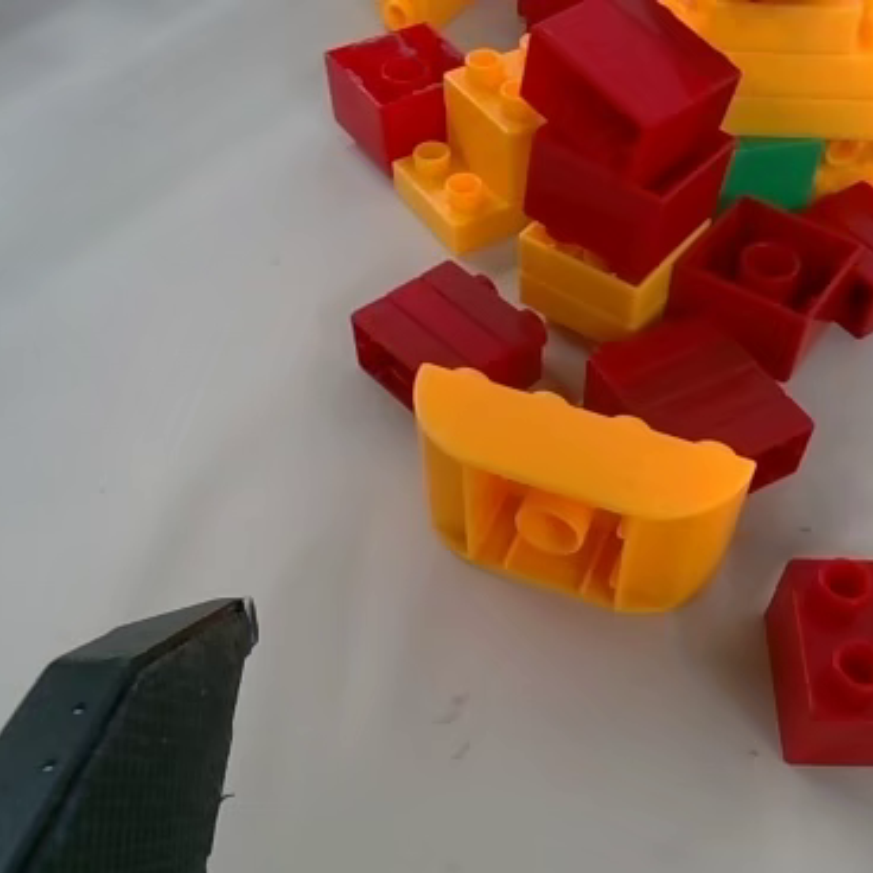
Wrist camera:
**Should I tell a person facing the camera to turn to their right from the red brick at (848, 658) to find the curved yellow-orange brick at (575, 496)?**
yes

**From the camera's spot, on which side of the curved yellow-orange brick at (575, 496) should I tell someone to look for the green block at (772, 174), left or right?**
right

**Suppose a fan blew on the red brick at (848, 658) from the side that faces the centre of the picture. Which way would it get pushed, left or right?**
right

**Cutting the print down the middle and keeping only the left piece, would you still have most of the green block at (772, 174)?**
no

